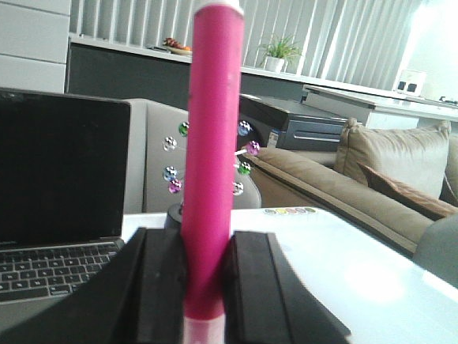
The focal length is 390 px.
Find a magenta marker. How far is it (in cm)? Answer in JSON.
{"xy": [218, 32], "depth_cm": 10.1}
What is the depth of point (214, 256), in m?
0.109
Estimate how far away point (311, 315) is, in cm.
8.0
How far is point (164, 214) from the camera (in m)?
0.711
